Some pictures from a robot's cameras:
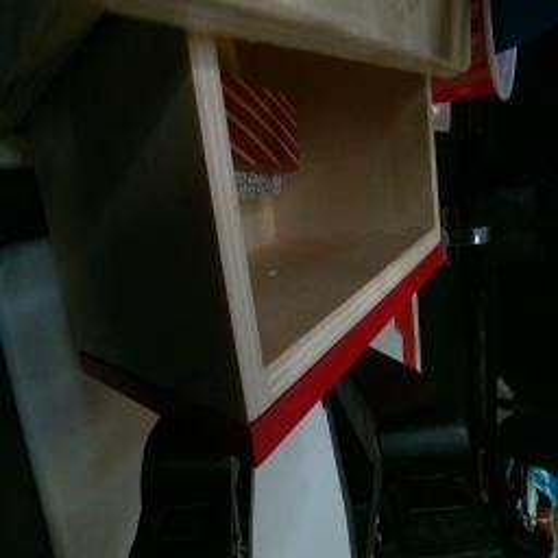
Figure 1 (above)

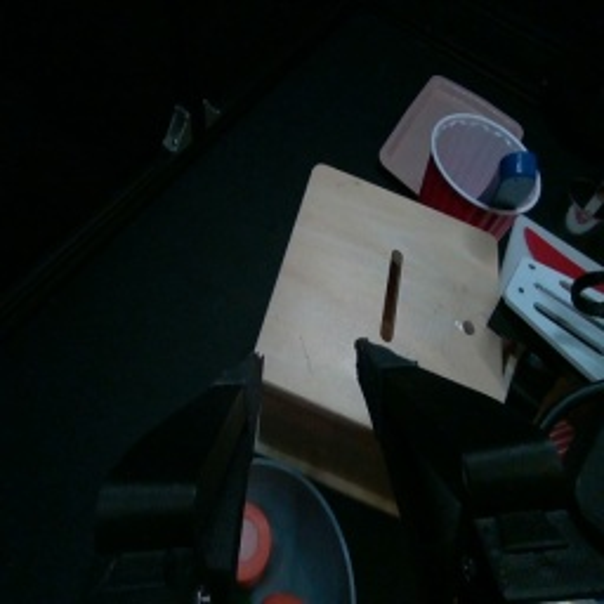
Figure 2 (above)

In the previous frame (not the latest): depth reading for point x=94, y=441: 11.7cm
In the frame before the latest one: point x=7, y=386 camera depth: 10.1cm
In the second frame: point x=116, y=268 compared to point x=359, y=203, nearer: point x=359, y=203
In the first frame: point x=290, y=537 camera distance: 19.9cm
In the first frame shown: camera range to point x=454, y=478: 7.1cm
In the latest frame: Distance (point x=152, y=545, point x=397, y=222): 21.9cm
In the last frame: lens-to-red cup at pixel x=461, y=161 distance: 34.1cm
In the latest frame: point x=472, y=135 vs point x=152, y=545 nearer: point x=152, y=545
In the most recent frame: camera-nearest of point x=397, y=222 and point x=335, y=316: point x=335, y=316
